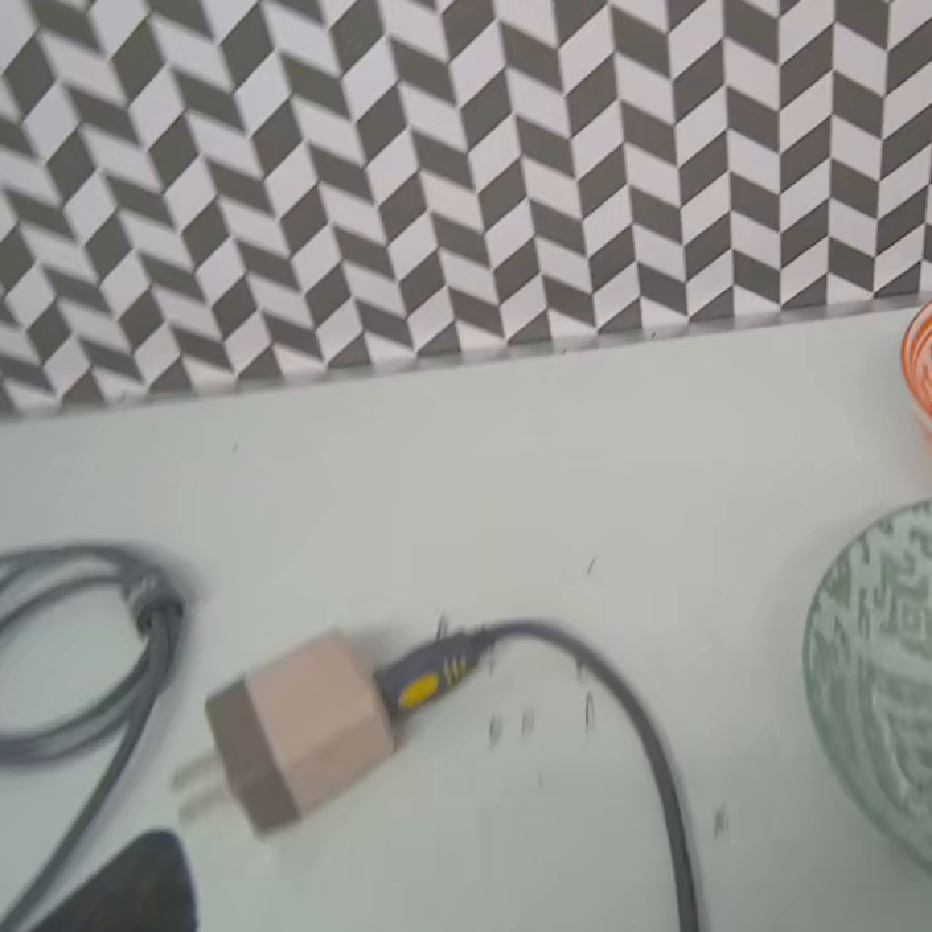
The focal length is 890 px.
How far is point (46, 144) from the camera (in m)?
0.40
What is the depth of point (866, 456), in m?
0.36
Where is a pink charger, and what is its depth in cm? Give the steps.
Position in the image: (310, 731)
Edge pixels: (244, 677), (315, 807)
Apparent size = √((315 − 244)² + (807 − 677)²) = 148 px
Actual size ≈ 4.3 cm
Distance from the camera = focal length × actual size / apparent size = 890 × 4.3 / 148 = 25.9 cm
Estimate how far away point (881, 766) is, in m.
0.24
